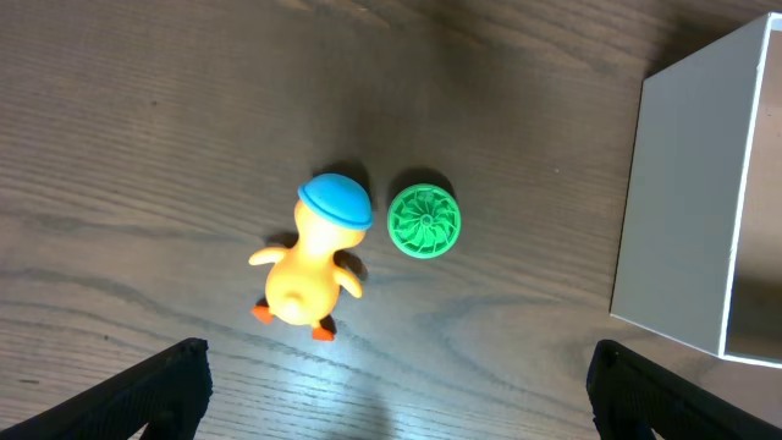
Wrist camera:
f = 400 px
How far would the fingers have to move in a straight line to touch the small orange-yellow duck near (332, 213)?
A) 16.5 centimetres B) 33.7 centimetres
A
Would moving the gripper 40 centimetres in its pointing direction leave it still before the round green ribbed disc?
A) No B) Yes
A
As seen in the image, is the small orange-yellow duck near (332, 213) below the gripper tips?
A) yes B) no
B
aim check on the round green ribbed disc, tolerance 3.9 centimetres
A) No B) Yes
A
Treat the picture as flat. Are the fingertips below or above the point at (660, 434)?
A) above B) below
A
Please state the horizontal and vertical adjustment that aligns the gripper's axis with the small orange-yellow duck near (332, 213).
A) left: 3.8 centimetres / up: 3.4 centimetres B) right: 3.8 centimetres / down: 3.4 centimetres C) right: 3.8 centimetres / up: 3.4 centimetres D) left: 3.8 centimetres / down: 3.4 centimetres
D
